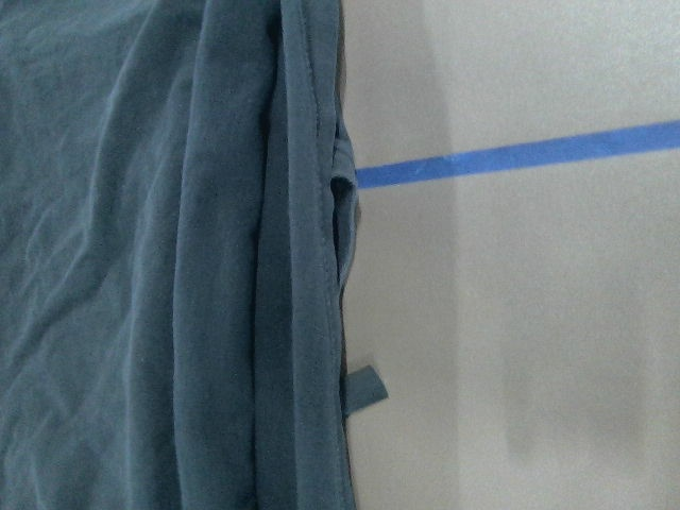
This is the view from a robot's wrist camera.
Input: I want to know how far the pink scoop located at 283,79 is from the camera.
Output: No pink scoop in view, so I can't say.
